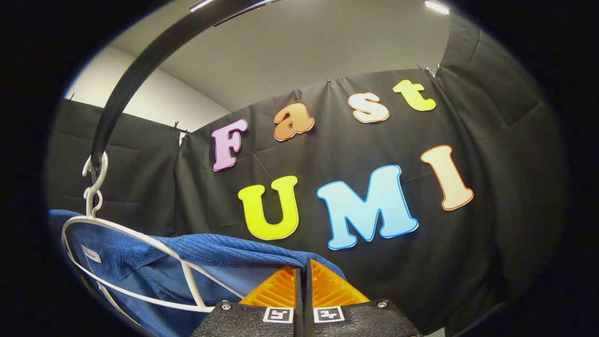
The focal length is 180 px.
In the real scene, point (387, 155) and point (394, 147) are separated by 2in, point to point.
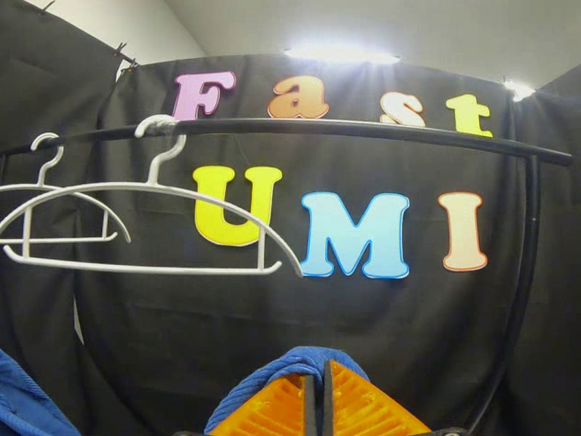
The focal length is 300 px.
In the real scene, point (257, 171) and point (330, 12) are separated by 86in, point to point.
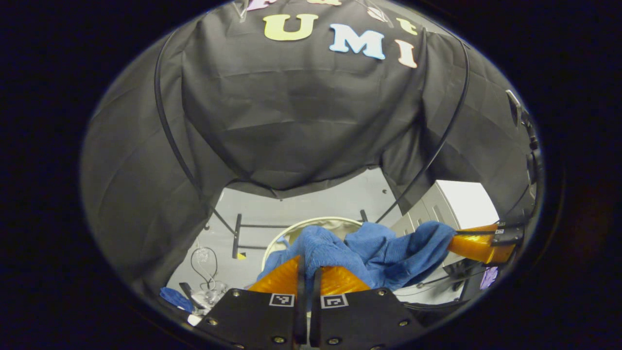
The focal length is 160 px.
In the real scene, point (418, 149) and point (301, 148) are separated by 37in, point to point.
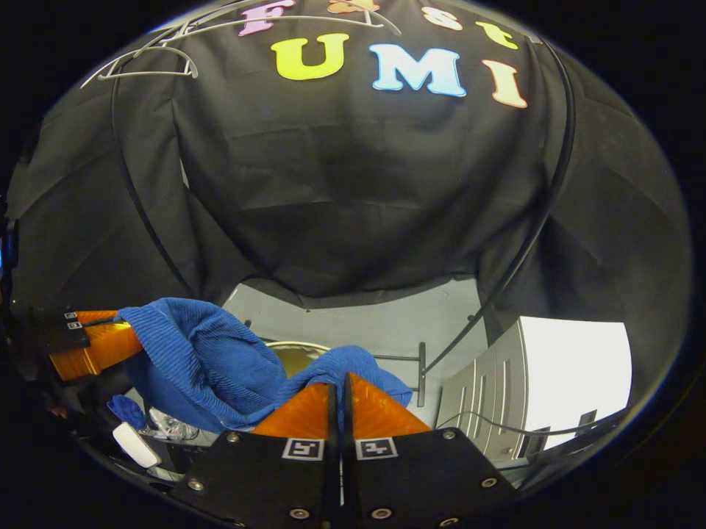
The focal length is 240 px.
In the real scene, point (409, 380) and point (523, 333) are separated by 22in, point to point.
